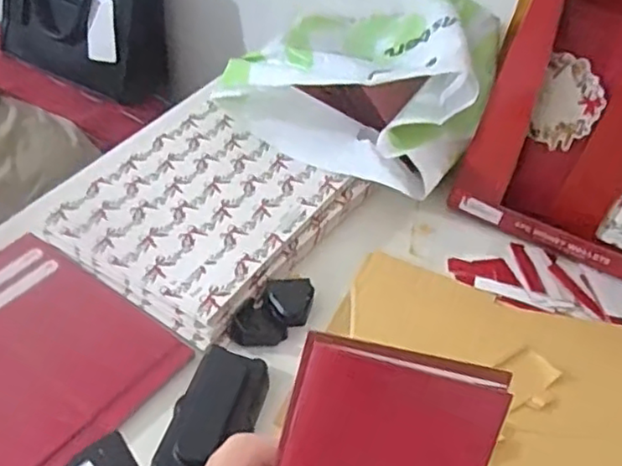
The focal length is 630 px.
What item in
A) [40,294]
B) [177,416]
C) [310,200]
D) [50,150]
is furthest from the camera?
[50,150]

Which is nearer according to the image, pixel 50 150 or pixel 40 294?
pixel 40 294

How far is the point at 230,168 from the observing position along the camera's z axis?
57.8cm

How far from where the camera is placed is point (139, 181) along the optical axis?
0.550 metres

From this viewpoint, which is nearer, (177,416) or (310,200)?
(177,416)

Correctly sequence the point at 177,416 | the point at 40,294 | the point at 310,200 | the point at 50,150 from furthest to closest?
1. the point at 50,150
2. the point at 310,200
3. the point at 40,294
4. the point at 177,416

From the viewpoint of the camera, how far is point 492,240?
581mm

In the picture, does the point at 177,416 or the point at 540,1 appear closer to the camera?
the point at 177,416

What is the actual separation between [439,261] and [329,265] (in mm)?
97

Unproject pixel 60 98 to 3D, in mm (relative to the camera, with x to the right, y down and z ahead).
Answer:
(-370, -197, 915)

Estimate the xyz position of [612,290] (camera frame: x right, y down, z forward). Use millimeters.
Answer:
(245, 50, 556)

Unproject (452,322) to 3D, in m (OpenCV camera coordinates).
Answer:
(0.106, 0.070, 0.501)

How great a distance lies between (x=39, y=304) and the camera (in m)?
0.467

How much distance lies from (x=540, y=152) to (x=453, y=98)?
8.9 centimetres

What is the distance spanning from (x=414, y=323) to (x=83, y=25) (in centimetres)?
68.6

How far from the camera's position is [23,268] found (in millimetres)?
483

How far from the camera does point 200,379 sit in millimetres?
420

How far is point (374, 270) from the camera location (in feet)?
1.759

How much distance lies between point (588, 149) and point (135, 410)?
15.58 inches

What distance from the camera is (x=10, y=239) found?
0.516 metres

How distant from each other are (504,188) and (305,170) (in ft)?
0.558

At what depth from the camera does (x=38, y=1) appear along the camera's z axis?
0.932 m

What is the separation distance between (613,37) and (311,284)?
27.3 cm
